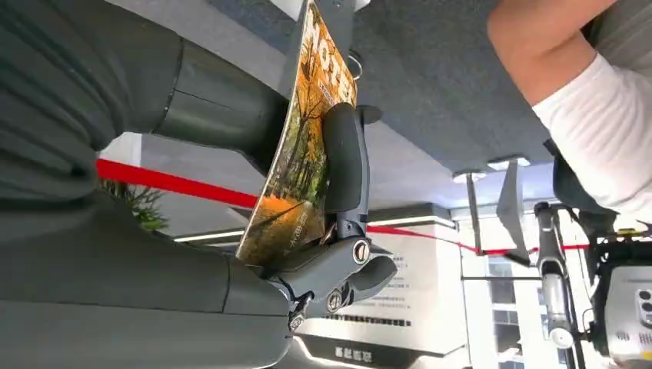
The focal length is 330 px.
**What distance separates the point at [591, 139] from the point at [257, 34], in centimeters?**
That's roughly 145.4cm.

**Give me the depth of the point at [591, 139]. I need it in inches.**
Roughly 18.6in from the viewpoint.

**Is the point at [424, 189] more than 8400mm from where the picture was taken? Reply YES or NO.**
NO.

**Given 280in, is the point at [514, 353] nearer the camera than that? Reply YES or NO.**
YES.

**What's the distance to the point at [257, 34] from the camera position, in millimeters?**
Somewhere near 1563mm.

